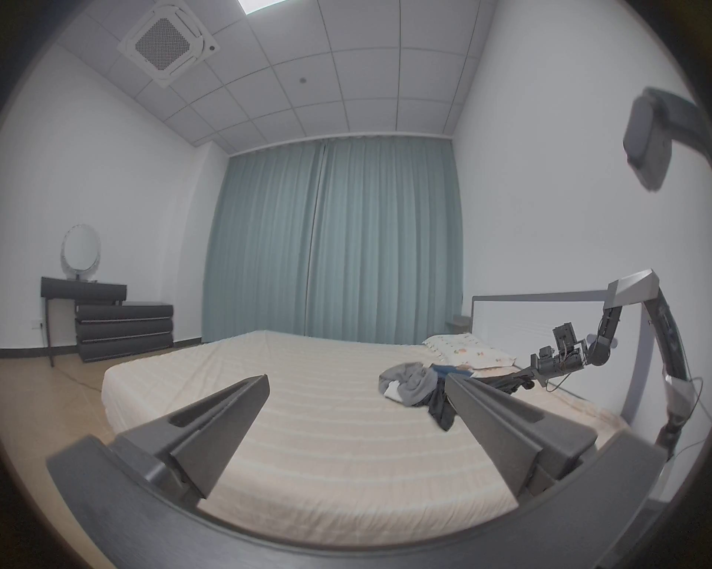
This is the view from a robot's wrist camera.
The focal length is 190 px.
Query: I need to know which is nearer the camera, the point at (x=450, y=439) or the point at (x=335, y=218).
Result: point at (x=450, y=439)
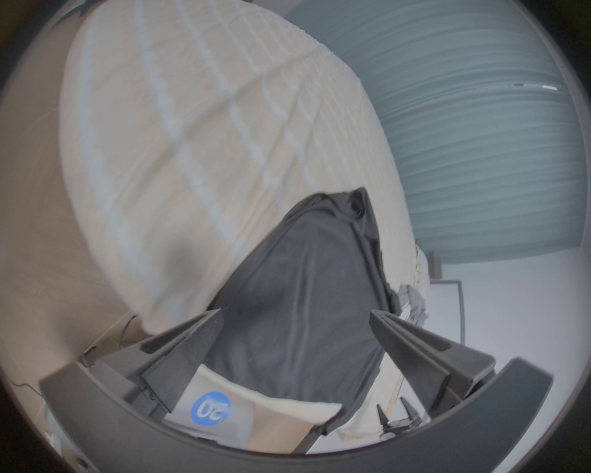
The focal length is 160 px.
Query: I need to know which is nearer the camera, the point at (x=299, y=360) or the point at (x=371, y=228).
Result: point at (x=299, y=360)
